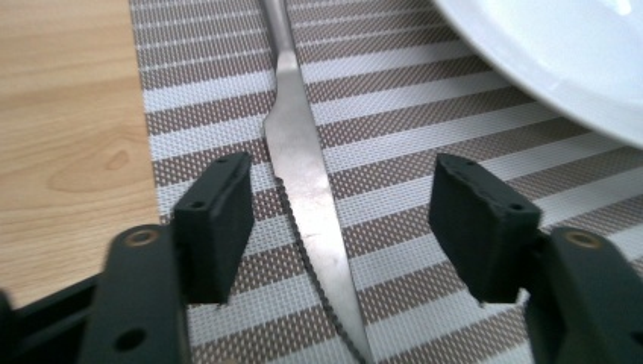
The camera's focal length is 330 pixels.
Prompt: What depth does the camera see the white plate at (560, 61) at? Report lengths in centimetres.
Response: It's roughly 16.8 centimetres from the lens.

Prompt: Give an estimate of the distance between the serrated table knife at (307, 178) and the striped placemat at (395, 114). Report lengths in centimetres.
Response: Roughly 5.2 centimetres in a straight line.

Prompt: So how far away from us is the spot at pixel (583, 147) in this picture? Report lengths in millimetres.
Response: The depth is 153 millimetres.

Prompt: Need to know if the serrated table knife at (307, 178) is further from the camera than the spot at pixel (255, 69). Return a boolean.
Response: False

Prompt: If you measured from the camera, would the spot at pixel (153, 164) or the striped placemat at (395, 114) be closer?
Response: The spot at pixel (153, 164), by the look of it.

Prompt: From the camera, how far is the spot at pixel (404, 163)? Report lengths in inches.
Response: Maybe 5.5 inches.

